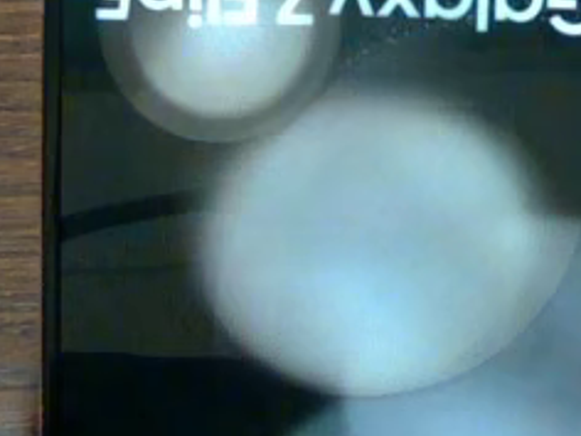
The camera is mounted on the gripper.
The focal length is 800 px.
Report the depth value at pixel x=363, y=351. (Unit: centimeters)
About 10.1 centimeters from the camera.
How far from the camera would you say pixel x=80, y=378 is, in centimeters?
10.4 centimeters, roughly.
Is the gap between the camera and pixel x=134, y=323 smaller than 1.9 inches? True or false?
false
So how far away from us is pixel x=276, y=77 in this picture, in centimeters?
It's about 10.1 centimeters away.
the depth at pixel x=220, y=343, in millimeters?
Its depth is about 102 millimeters.
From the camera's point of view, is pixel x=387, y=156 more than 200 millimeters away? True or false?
false
